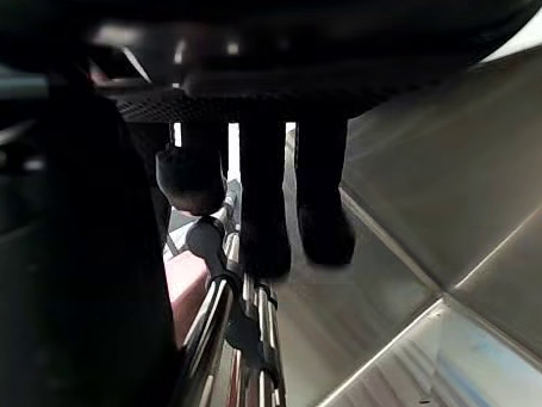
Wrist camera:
**From where this photo was taken, how far away is pixel (184,159)? I need it in centimeters.**
11.5

**Report the depth value at pixel (219,102). I need it in centimeters.**
7.4

**Depth check: is pixel (232,321) in front of pixel (108,307) from the camera's point of view?**
no

**Okay, pixel (353,90) versus pixel (2,374): which one's closer to the camera?**
pixel (2,374)

**depth from camera for pixel (486,29)
I need it in centimeters.**
5.7

**If you stretched a string from pixel (2,374) straight to pixel (108,307), how long would it be? I need it in centimeters.**
1.4

